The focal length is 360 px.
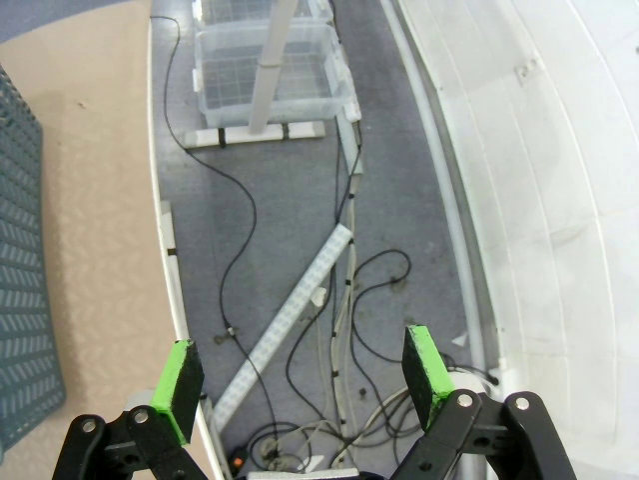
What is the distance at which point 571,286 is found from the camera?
0.904 m

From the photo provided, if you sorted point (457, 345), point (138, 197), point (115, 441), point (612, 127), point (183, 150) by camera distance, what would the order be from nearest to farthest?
point (115, 441) → point (138, 197) → point (612, 127) → point (183, 150) → point (457, 345)

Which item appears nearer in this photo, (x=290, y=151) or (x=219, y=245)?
(x=219, y=245)

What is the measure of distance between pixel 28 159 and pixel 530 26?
1.236 m

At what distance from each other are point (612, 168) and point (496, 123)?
481 mm

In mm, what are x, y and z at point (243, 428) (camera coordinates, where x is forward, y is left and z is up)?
(1088, 252, -593)

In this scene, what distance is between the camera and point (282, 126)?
1.260m

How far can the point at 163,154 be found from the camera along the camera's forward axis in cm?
117.1

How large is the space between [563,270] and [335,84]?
101.9 cm

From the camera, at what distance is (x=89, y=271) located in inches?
10.62

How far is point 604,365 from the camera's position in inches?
30.92

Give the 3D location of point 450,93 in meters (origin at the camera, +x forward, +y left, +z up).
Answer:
(1.302, -0.527, 0.623)

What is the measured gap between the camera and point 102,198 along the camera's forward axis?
11.06 inches

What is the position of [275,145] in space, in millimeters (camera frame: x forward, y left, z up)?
(1268, 159, 373)

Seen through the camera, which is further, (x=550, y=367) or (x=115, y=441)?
(x=550, y=367)

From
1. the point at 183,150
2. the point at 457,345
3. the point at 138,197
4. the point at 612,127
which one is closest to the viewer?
the point at 138,197

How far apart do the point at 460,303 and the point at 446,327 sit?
0.369 ft

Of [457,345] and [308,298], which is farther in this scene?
[457,345]

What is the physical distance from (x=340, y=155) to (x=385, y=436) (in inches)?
41.09

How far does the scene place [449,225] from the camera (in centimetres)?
137.7

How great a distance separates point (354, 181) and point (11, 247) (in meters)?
1.193

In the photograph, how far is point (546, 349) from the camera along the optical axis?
1016 millimetres

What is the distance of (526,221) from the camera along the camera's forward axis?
106.0 cm
